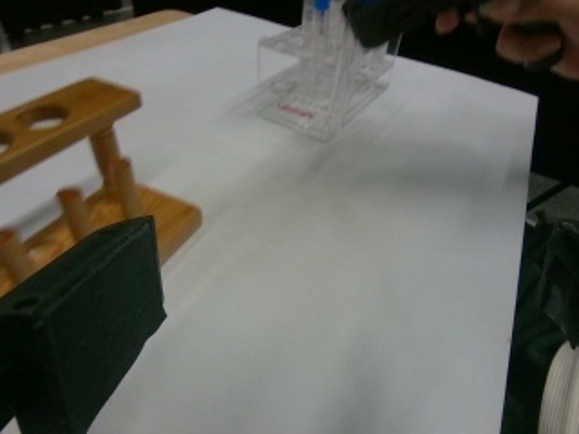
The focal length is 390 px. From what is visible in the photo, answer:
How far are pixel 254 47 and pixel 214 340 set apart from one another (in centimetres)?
42.9

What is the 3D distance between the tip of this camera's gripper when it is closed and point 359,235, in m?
0.160

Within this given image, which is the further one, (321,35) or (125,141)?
(321,35)

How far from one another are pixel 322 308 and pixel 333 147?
0.582 ft

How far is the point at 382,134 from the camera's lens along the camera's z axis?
38.0 cm

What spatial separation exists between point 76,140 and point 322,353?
161 mm

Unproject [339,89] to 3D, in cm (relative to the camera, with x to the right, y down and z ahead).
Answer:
(4.5, -11.3, 34.7)

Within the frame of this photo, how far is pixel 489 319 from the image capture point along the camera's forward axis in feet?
0.730

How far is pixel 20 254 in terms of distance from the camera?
0.156 meters

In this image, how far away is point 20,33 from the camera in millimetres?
1988

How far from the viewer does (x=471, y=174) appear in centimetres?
33.7

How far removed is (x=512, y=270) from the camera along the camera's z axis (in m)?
0.253

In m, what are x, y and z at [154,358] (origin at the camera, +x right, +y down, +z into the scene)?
(-0.066, 0.070, 0.196)

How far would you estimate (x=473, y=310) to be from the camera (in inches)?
8.95

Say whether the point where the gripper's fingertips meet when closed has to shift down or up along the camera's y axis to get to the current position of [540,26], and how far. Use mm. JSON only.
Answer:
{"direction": "up", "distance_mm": 123}

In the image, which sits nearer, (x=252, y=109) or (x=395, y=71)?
(x=252, y=109)

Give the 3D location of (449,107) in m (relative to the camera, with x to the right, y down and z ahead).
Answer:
(0.183, -0.125, 0.437)

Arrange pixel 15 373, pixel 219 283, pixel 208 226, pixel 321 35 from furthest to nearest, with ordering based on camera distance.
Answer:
pixel 321 35 > pixel 208 226 > pixel 219 283 > pixel 15 373

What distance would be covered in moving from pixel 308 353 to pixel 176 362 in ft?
0.215

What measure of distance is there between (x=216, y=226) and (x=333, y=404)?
13.7cm

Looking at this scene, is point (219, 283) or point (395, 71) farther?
point (395, 71)

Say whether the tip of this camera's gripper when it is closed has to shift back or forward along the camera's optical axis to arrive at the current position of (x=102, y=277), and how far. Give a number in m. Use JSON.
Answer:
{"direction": "back", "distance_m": 0.045}

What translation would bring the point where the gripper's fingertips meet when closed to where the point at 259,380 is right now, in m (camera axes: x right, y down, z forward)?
(-0.031, 0.071, 0.078)

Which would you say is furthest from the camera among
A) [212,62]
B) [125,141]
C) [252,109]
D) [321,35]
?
[212,62]

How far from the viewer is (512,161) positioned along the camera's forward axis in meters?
0.357

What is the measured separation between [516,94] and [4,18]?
2294 millimetres

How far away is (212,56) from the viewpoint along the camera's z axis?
489mm
